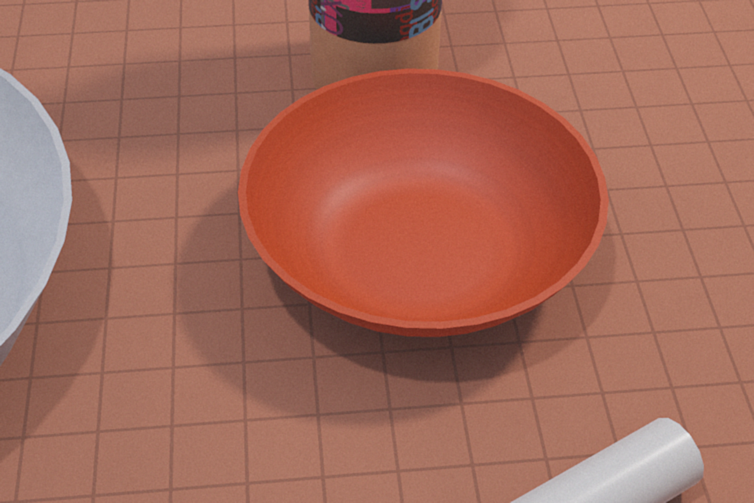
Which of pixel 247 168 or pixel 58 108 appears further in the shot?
pixel 58 108

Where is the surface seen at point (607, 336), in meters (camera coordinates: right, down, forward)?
(0.089, 0.033, 0.455)

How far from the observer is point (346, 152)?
1.647 ft

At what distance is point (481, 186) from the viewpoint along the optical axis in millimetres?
501

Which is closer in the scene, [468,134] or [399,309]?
[399,309]

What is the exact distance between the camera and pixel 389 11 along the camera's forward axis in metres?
0.501

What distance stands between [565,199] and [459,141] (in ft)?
0.191

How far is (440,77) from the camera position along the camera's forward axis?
0.502 meters

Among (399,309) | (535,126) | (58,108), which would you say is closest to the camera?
(399,309)

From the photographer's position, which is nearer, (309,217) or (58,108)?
(309,217)

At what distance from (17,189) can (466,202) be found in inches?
7.29

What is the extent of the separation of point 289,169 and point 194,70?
0.350 ft

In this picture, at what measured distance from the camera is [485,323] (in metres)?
0.412

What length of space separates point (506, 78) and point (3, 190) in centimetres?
23.4

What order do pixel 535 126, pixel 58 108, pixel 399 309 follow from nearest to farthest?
pixel 399 309 < pixel 535 126 < pixel 58 108

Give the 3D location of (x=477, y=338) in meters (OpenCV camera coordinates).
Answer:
(0.038, 0.033, 0.454)

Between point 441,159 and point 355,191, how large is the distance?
0.040m

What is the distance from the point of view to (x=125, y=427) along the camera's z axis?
1.394 feet

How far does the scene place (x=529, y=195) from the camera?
489 mm

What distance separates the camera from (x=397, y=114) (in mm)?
507

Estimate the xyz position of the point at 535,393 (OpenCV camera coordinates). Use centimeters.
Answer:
(5.8, 5.2, 43.7)

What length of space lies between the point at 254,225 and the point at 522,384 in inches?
4.57

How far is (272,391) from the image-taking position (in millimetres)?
436
